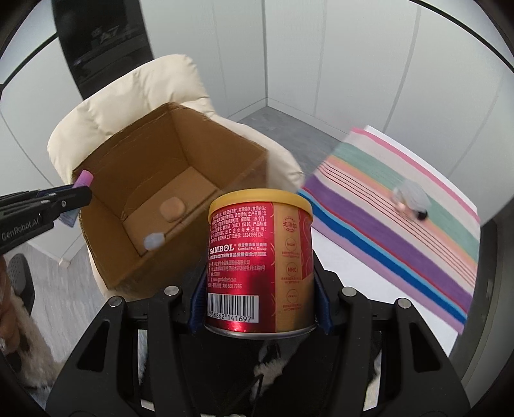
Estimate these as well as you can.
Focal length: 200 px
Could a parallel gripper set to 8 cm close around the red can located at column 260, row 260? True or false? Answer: True
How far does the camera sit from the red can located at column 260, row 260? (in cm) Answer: 7.9
